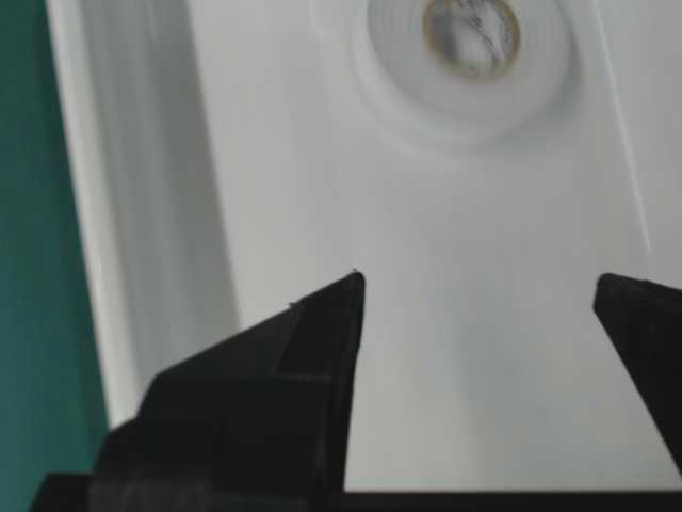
Which has the larger depth value, the surface at column 142, row 239 or the surface at column 229, row 38? -> the surface at column 229, row 38
How far away does the surface at column 355, row 229 sit from the point where this was shot? Roughly is fine. -> 25 cm
Guess how far the surface at column 506, row 128 is from the lens. Roughly is fine. -> 26 cm
Can you tell how far the surface at column 338, row 254 is from the camera? Roughly is fine. -> 24 cm
Where along the depth axis is the surface at column 656, row 50, counting from the camera? Roughly is fine. -> 27 cm
